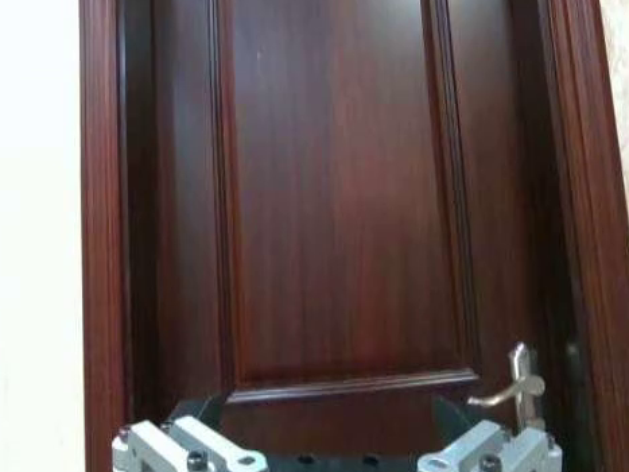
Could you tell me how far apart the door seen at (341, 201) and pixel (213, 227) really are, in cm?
24.2 cm

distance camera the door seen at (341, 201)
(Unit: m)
0.801 m

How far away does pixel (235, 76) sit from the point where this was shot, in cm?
84.8 cm

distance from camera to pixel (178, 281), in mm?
818 mm

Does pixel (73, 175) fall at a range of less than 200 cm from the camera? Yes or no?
yes

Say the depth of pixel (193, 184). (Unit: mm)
837 mm

